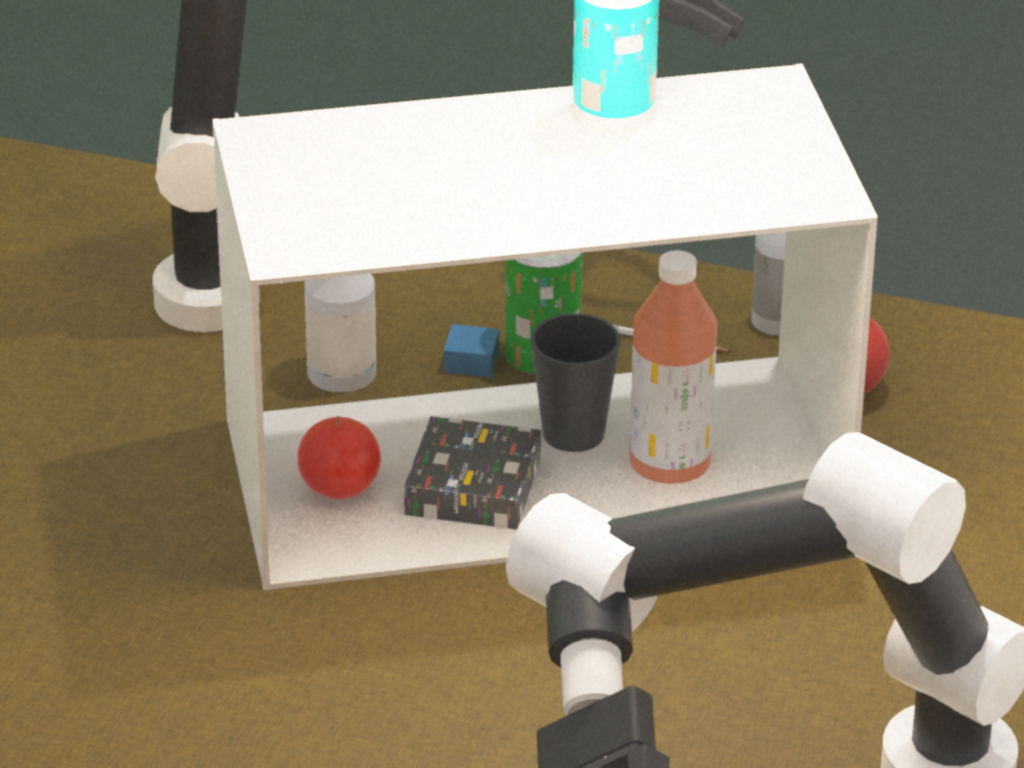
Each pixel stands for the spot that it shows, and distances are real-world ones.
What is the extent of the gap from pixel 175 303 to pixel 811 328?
0.567 m

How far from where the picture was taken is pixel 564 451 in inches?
123.10

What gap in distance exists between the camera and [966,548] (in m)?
3.032

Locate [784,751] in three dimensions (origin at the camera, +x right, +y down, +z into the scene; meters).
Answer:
(0.208, 0.281, 2.828)

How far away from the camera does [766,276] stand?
3.245m

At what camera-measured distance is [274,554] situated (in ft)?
9.879

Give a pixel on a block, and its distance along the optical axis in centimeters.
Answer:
(471, 350), 321.3 centimeters

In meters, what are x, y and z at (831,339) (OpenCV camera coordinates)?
(0.263, -0.037, 3.046)

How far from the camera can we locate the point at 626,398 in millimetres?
3189

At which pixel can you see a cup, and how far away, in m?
(574,378), 3.069 m

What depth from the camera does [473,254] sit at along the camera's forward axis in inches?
111.66

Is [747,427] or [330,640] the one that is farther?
[747,427]

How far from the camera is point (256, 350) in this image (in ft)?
9.329

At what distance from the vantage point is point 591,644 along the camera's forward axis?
255.7cm

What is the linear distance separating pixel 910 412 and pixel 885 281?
4.304 feet

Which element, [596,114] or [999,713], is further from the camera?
[596,114]

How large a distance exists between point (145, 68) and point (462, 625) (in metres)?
2.069

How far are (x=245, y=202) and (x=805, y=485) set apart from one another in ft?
1.890

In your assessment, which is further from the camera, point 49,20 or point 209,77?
point 49,20
